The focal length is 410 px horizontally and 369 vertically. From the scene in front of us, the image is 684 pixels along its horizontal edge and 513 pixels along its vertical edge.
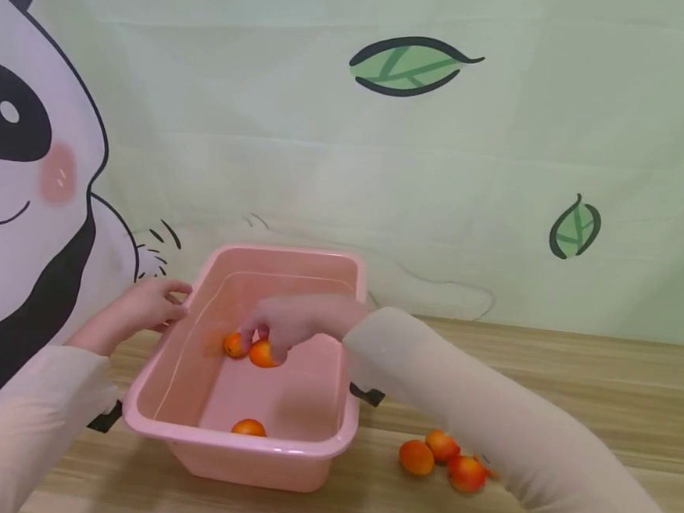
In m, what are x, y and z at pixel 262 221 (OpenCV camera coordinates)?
(-0.124, -0.062, 0.624)

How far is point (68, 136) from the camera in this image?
49.9cm

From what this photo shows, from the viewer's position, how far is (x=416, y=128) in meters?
0.501

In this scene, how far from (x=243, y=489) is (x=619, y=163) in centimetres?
61.2

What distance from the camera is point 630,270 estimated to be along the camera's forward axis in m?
0.615

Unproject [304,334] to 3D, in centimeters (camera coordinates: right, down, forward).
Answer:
(-3.5, 8.0, 37.0)

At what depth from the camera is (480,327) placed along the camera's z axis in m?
0.716

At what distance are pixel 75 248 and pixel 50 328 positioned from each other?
0.413 feet

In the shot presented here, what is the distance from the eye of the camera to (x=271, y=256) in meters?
0.604

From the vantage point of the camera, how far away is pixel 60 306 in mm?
506

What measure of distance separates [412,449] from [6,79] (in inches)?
25.63

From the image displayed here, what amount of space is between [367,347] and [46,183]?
44.8 cm

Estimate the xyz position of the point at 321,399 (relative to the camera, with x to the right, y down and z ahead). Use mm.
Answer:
(-31, 232, 594)

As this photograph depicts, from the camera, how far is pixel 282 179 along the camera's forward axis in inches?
22.36

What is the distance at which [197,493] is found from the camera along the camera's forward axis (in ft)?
1.523

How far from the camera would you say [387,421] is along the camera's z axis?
57.0cm

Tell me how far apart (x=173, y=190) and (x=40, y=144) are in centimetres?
18.4

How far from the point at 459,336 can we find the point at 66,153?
0.663m
